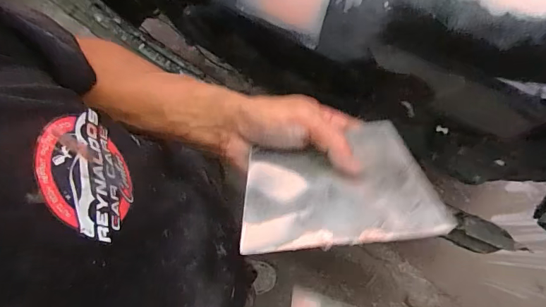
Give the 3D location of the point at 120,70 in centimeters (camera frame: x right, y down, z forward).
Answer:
(-14.3, -7.8, 37.2)

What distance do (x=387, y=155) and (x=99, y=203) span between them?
0.208 meters

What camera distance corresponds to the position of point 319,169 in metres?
0.307

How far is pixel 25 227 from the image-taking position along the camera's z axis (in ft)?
0.682

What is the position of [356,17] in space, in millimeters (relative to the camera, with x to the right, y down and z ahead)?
(93, -151, 441)

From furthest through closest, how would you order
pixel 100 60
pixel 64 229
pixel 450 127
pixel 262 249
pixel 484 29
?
pixel 450 127, pixel 484 29, pixel 100 60, pixel 262 249, pixel 64 229

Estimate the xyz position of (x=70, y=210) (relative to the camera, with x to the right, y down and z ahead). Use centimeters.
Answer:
(-11.8, 3.3, 23.1)

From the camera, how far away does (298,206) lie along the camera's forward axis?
0.285 metres

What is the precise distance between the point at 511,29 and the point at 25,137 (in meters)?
0.444

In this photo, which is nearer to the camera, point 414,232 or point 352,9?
point 414,232

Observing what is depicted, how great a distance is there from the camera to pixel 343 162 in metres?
0.295

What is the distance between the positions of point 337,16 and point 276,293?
3.615 ft

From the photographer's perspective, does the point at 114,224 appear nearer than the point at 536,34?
Yes

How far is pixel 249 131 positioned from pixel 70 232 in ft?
0.468

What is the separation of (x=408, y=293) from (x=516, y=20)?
44.36 inches

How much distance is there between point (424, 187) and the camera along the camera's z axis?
0.950ft

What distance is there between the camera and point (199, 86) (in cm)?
34.7

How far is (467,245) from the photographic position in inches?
28.76

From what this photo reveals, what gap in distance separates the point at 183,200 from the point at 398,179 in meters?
0.191

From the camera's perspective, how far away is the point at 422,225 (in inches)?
10.52

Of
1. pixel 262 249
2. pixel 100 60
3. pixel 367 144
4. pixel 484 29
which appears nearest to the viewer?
pixel 262 249

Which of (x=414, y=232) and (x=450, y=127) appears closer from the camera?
(x=414, y=232)

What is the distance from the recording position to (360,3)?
1.421 ft
